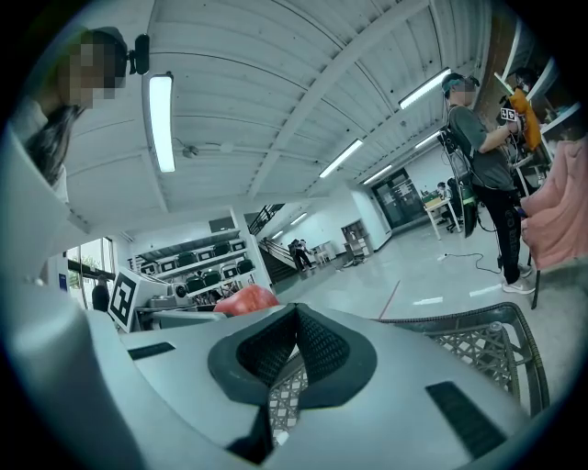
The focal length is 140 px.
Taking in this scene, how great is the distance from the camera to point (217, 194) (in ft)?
9.713

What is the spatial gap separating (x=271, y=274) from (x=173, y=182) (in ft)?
13.219

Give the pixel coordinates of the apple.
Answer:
[246, 298]

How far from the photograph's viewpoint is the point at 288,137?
1.996 m

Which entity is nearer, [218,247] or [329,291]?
[218,247]

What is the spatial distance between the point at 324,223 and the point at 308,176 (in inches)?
77.59

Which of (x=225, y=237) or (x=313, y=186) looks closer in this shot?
(x=225, y=237)

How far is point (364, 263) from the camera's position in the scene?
148.66 inches

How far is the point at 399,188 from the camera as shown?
469.1 cm

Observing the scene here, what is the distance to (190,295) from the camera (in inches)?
72.86

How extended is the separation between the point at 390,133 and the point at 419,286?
156.55 inches

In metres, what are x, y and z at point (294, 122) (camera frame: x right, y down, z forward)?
(-0.030, -1.741, 1.794)

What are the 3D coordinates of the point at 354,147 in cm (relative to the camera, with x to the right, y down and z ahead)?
(118.4, -180.3, 244.4)

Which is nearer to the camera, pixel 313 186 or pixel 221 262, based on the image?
pixel 221 262

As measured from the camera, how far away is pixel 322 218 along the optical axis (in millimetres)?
5229

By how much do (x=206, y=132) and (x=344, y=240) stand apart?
4.816 m

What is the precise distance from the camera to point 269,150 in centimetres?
225.7

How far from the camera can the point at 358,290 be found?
7.457ft
